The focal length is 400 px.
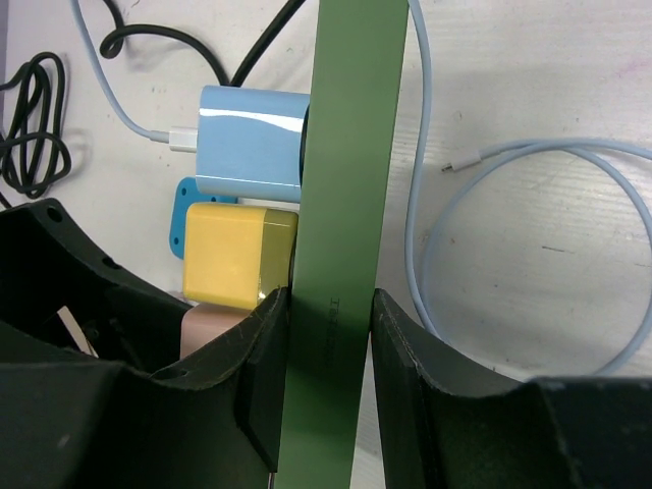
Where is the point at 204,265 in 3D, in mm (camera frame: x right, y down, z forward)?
(-51, 6, 157)

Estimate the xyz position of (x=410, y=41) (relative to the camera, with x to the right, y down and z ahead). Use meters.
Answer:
(0.043, -0.118, 0.224)

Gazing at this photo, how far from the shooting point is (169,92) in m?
0.344

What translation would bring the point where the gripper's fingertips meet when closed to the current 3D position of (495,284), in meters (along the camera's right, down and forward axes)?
(0.083, -0.001, 0.052)

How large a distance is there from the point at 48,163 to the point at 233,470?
542mm

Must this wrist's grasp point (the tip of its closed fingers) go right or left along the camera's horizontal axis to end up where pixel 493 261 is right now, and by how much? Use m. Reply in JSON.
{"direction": "right", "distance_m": 0.082}

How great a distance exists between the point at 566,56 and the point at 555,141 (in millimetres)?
38

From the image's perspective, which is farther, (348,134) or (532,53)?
(532,53)

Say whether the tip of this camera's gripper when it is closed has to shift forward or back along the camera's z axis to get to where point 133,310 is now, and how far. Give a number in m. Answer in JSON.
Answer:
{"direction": "forward", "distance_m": 0.037}

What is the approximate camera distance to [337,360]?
0.456 ft

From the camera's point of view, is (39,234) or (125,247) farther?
(125,247)

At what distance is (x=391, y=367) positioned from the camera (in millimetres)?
95

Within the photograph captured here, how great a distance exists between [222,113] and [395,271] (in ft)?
0.426

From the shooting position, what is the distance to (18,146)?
525mm

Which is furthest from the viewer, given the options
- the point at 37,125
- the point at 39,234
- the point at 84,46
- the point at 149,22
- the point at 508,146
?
the point at 37,125

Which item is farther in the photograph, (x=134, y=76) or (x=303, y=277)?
(x=134, y=76)

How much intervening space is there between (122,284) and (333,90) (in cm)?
13.2

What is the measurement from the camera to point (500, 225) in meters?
0.199

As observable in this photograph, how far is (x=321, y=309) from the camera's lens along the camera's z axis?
13.6cm

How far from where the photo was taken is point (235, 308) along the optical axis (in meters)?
0.166

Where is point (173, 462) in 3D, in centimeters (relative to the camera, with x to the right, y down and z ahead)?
(-2.0, 2.6, 4.9)

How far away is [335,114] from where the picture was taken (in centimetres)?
12.4

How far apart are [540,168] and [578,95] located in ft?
0.116

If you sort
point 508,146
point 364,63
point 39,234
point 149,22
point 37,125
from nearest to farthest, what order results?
1. point 364,63
2. point 39,234
3. point 508,146
4. point 149,22
5. point 37,125

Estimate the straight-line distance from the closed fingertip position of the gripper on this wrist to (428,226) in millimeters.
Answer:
94

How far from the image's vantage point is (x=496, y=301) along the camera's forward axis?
0.201m

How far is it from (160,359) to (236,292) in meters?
0.071
